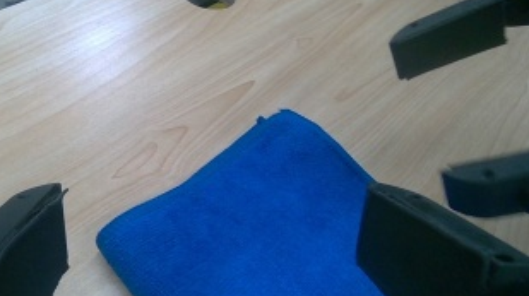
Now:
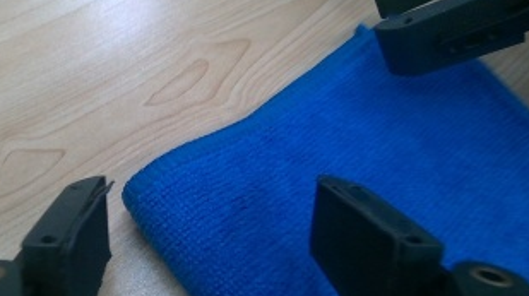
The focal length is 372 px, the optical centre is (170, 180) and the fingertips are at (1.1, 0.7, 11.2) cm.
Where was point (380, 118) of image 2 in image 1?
[274, 181]
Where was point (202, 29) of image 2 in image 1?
[154, 120]
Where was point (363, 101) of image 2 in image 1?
[262, 170]
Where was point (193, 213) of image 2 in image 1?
[139, 251]
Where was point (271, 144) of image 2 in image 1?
[195, 202]
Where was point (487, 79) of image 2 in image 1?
[340, 153]
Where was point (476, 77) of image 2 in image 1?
[333, 151]
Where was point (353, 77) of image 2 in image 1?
[255, 152]
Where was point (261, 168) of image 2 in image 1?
[187, 219]
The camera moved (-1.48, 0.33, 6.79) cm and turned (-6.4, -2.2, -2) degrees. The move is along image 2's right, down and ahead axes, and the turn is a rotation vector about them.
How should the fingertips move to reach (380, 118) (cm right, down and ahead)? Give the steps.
Same point in image 1: (274, 181)
Lens distortion: small
Without the rotation = (274, 181) rotated by (6.4, 2.2, 2) degrees = (291, 143)
Shift in x = 291 - 380 = -89 px
Pixels from centre = 291 - 170 = 121 px
Depth = (focal length × move right - pixels from centre × move ahead) / shift = (372 × (-1.48) - 121 × 6.79) / (-89) = (-550.56 - 821.59) / (-89) = -1372.15 / (-89) = 15.4 cm
Right of the camera = (x - centre x) × depth / focal length = (380 - 170) × 15.4 / 372 = 8.7 cm
Down from the camera = (y - centre y) × depth / focal length = (118 - 180) × 15.4 / 372 = -2.6 cm
From the fingertips = (right, down, depth) - fingertips = (8.7, -2.6, 15.4) - (1.1, 0.7, 11.2) = (7.6, -3.3, 4.2) cm
Between the fingers? no
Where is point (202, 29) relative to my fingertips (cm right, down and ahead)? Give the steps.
Same point in image 1: (154, 120)
Lens distortion: small
Without the rotation = (154, 120) rotated by (6.4, 2.2, 2) degrees = (171, 76)
Shift in y = 76 - 29 = 47 px
Pixels from centre = 76 - 180 = -104 px
Depth = (focal length × move down - pixels from centre × move ahead) / shift = (372 × 0.33 - (-104) × 6.79) / 47 = (122.76 - (-706.16)) / 47 = 828.92 / 47 = 17.6 cm
Right of the camera = (x - centre x) × depth / focal length = (202 - 170) × 17.6 / 372 = 1.5 cm
Down from the camera = (y - centre y) × depth / focal length = (29 - 180) × 17.6 / 372 = -7.1 cm
From the fingertips = (right, down, depth) - fingertips = (1.5, -7.1, 17.6) - (1.1, 0.7, 11.2) = (0.4, -7.8, 6.4) cm
Between the fingers? no
